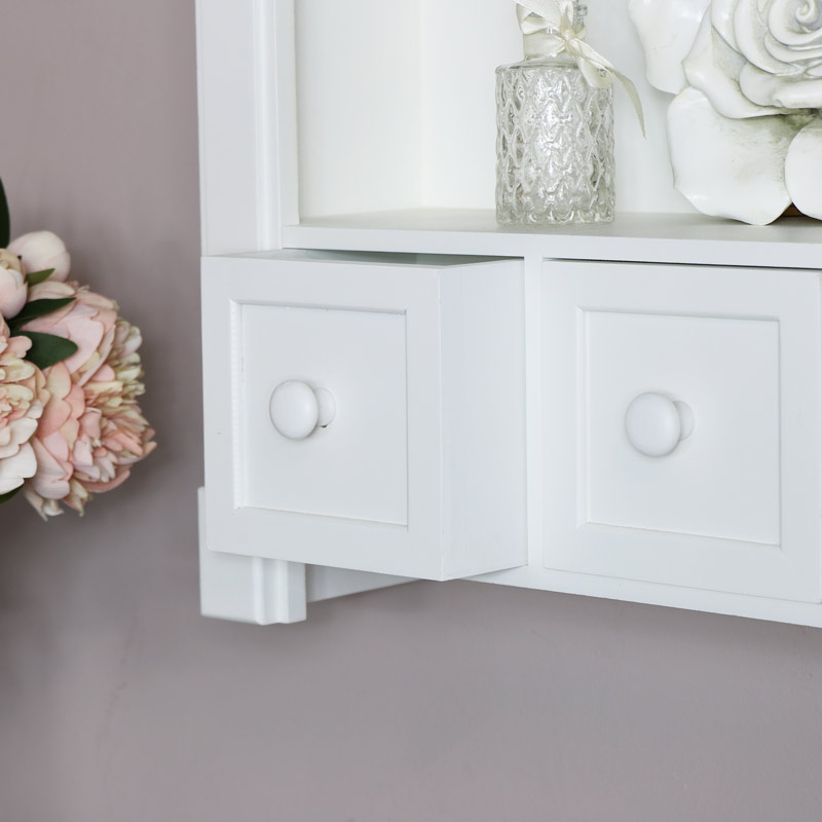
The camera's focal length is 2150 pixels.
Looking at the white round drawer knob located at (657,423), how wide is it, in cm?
2.7 cm.

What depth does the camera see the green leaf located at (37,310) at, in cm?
103.2 cm.

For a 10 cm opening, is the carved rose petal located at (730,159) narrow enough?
Yes.

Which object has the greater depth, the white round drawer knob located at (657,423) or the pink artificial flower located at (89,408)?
The pink artificial flower.

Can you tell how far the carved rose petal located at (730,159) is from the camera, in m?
0.951 m.

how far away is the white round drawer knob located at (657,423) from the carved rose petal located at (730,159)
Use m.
0.156 m.

